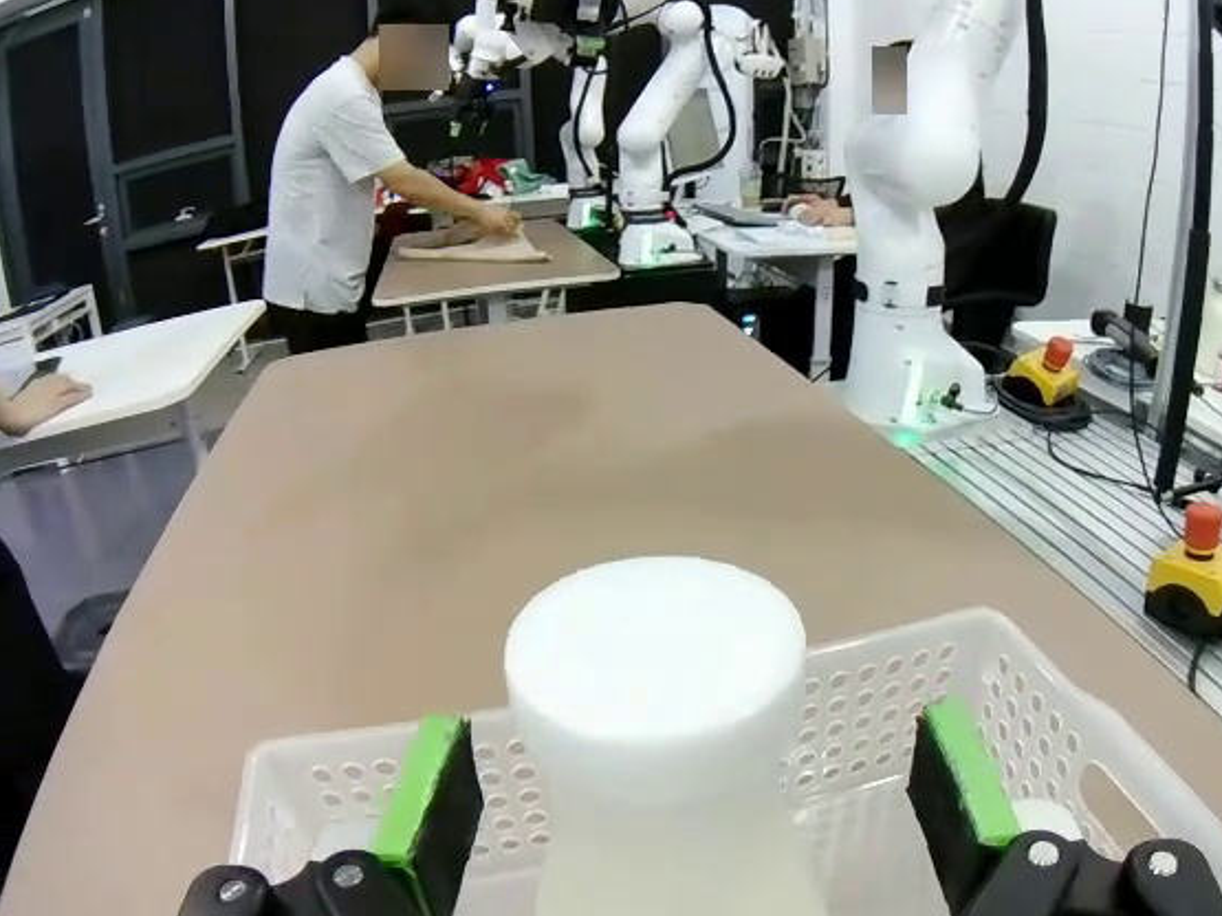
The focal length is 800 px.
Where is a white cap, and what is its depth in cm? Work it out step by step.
Location: (652, 670)
Opposite edges: (507, 681), (800, 681)
Span in the image = 800 - 507 = 293 px
Actual span ~ 4.6 cm
Depth = focal length * actual span / span in the image = 800 * 4.6 / 293 = 12.6 cm
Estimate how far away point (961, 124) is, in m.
0.790
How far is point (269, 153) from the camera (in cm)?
405.4
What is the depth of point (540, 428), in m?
0.685
